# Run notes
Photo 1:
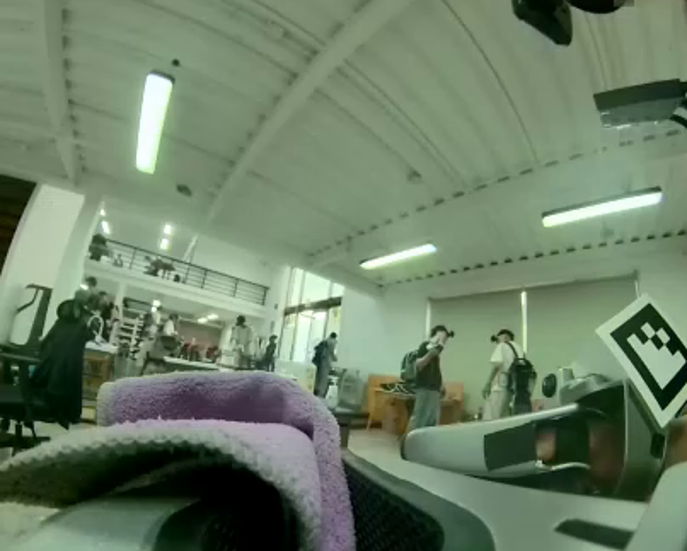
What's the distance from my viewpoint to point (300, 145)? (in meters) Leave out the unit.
2.39

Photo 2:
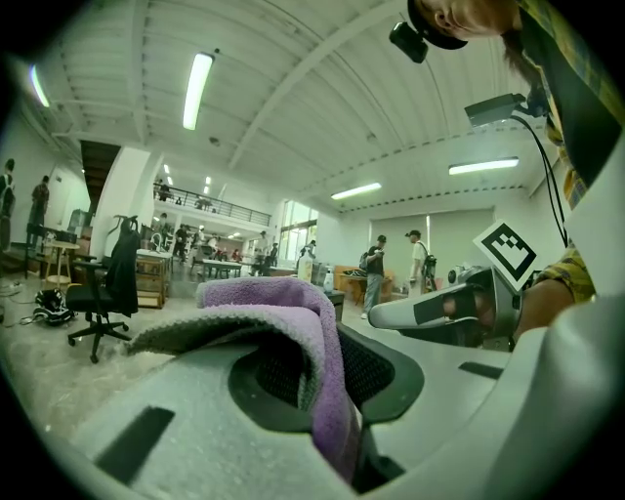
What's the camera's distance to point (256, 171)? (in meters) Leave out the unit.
3.09

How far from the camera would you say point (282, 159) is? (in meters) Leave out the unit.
2.70

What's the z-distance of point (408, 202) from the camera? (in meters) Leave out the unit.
3.74

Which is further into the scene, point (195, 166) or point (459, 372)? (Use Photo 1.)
point (459, 372)

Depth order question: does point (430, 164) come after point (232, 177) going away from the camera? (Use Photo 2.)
no

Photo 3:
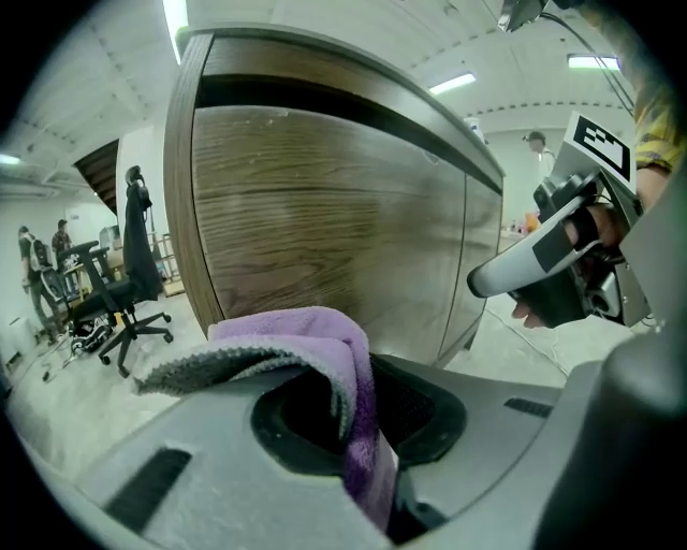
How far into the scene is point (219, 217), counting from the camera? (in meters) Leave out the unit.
0.08

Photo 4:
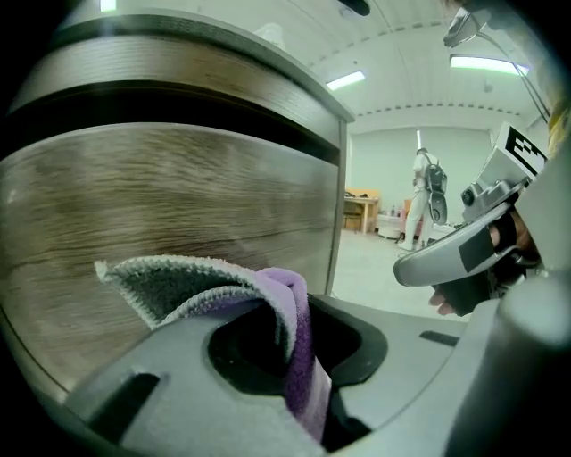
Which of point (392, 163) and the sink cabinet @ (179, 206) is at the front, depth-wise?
sink cabinet @ (179, 206)

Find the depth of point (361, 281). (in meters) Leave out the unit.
1.02

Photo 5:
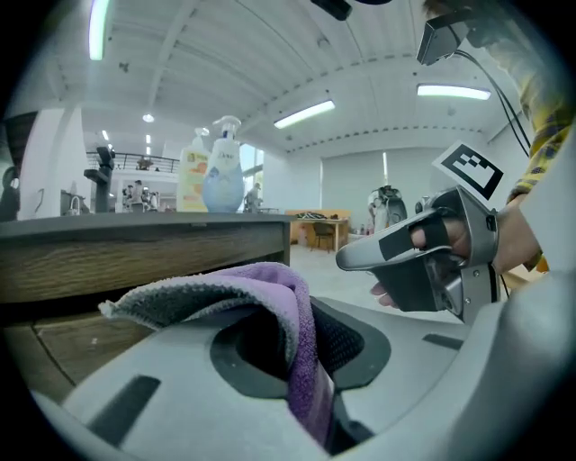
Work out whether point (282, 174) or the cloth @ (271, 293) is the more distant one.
point (282, 174)

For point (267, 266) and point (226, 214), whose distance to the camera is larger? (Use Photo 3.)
point (267, 266)

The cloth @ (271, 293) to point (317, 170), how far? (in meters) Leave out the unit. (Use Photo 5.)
4.18

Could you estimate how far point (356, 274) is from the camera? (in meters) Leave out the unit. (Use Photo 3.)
0.15

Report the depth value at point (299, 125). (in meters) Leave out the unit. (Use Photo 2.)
1.83

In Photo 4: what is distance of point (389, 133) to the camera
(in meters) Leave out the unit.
2.48

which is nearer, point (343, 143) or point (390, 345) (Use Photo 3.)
point (343, 143)

